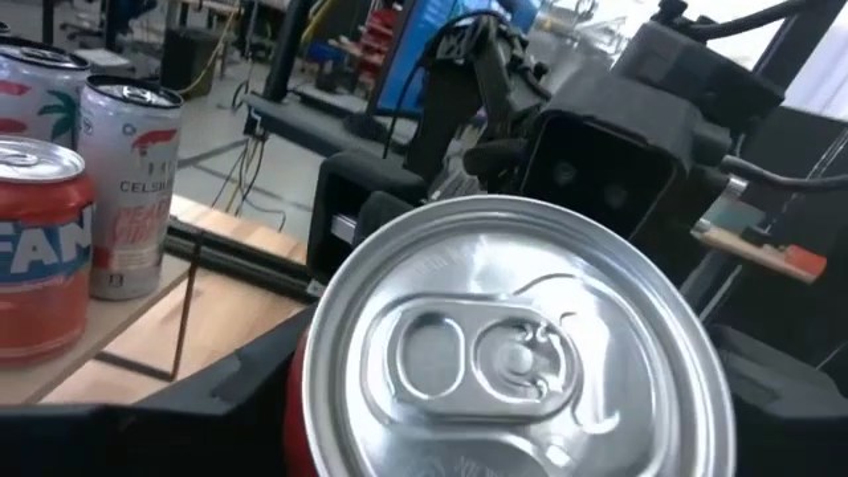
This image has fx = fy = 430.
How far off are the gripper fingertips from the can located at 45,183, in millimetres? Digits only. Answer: 237
